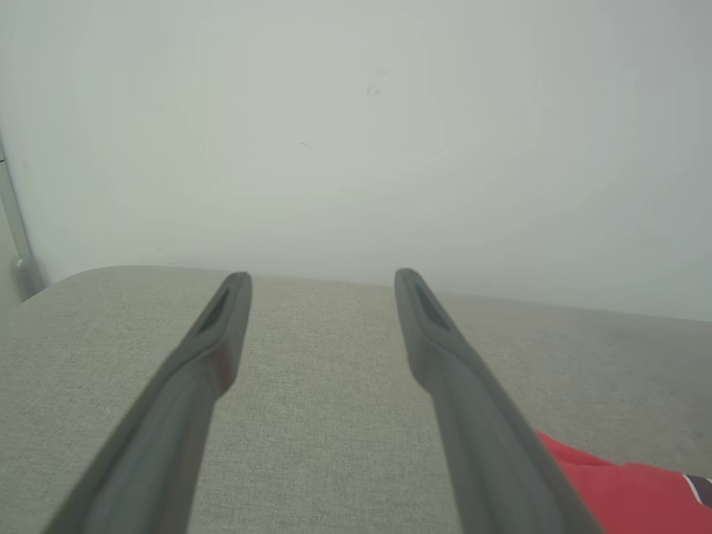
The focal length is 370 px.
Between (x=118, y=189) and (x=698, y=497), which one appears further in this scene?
(x=118, y=189)

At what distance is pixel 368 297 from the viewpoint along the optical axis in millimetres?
483

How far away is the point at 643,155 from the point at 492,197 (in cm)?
25.6

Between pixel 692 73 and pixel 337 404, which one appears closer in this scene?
pixel 337 404

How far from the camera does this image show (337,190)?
64.0cm

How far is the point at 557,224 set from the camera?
0.661m

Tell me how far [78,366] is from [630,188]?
2.709 ft

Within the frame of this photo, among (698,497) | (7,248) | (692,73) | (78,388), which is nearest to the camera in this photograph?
(698,497)

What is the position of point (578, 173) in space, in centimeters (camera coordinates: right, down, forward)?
(37.9, -16.0, 62.2)

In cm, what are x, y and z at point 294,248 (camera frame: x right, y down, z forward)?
(-11.9, -3.5, 69.0)

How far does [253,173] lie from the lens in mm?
630

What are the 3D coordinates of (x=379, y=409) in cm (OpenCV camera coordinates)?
(1.9, 11.8, 30.6)

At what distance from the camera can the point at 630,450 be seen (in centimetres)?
29.6

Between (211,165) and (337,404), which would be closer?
(337,404)

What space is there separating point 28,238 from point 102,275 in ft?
1.347

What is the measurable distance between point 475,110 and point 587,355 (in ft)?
1.293

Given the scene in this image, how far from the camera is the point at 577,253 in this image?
2.247ft

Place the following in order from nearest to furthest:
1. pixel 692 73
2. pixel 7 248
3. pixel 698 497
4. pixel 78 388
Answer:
pixel 698 497
pixel 78 388
pixel 692 73
pixel 7 248

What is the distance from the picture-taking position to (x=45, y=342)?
33.7 centimetres

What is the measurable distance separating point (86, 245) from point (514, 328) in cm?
79.9

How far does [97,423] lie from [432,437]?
10.05 inches

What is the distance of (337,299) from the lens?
47.0cm

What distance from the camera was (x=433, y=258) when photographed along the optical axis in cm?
69.2
